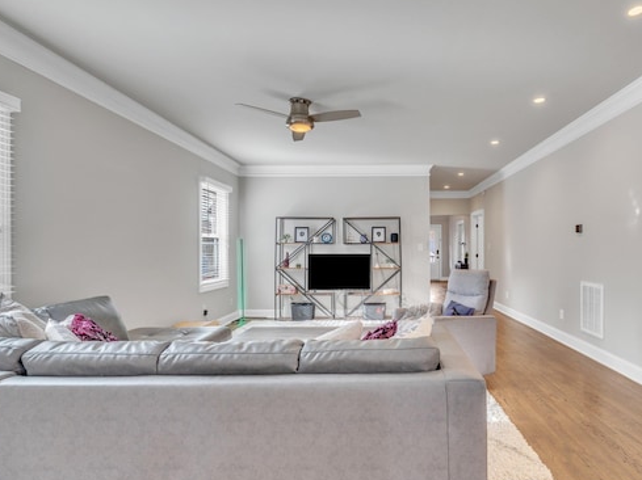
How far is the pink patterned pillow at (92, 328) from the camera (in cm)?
226.4
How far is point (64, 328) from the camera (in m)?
2.00
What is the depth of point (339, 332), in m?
2.15
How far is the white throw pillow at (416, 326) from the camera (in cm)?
212.1
